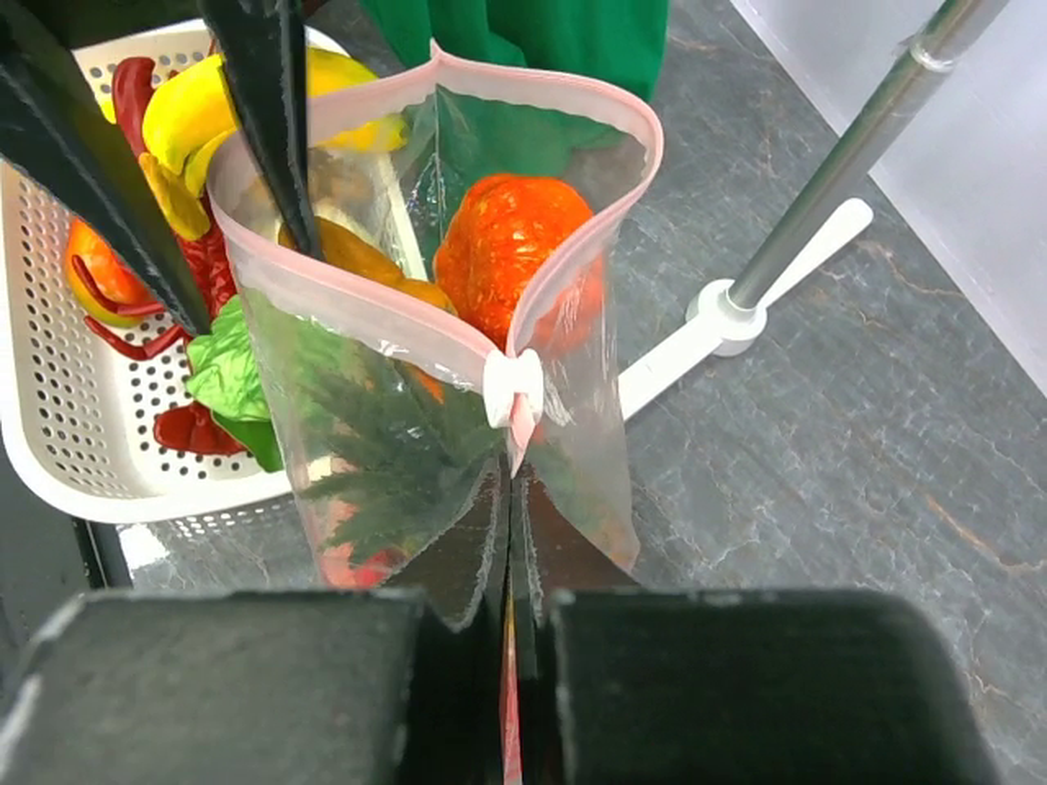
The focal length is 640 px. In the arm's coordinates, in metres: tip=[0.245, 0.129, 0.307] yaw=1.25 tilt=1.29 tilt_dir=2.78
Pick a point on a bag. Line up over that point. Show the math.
Bag: at (390, 396)
Going straight down, the gripper lands at: (512, 483)
Offset right in the picture ~ -0.031 m
Offset up in the picture ~ 0.022 m
Picture right, in the arm's axes = (cos(yaw), sin(yaw)) = (cos(1.25), sin(1.25)) = (0.315, 0.949)
Picture up, in the arm's axes = (-sin(yaw), cos(yaw)) = (-0.949, 0.315)
Move = offset right * picture right + offset up * picture up = -0.031 * (0.315, 0.949) + 0.022 * (-0.949, 0.315) = (-0.031, -0.022) m
Target = tip + move = (0.245, 0.129) + (-0.031, -0.022) = (0.214, 0.107) m
Distance to move = sqrt((-0.031)**2 + (-0.022)**2) = 0.038 m
Lined up before moving (within 0.02 m)? 0.038 >= 0.02, so no
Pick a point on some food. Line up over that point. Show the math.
Food: at (514, 219)
Going straight down, the gripper lands at: (512, 483)
Offset right in the picture ~ 0.007 m
Offset up in the picture ~ 0.114 m
Picture right, in the arm's axes = (cos(yaw), sin(yaw)) = (cos(1.25), sin(1.25)) = (0.315, 0.949)
Picture up, in the arm's axes = (-sin(yaw), cos(yaw)) = (-0.949, 0.315)
Move = offset right * picture right + offset up * picture up = 0.007 * (0.315, 0.949) + 0.114 * (-0.949, 0.315) = (-0.106, 0.043) m
Target = tip + move = (0.245, 0.129) + (-0.106, 0.043) = (0.139, 0.172) m
Distance to move = sqrt((-0.106)**2 + 0.043**2) = 0.114 m
Lined up before moving (within 0.02 m)? 0.114 >= 0.02, so no
